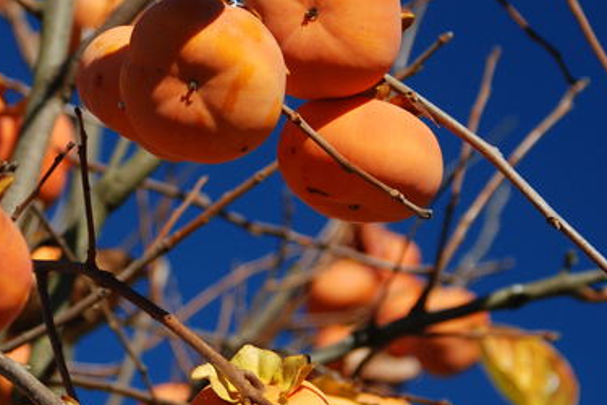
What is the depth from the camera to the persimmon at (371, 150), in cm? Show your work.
Edges: (277, 156), (442, 156)
True size across the line of sight ≈ 20.2 cm
Size in the image = 442 - 277 = 165 px
Focal length ≈ 1260 px
Distance = focal length * true size / size in the image = 1260 * 20.2 / 165 = 154.3 cm
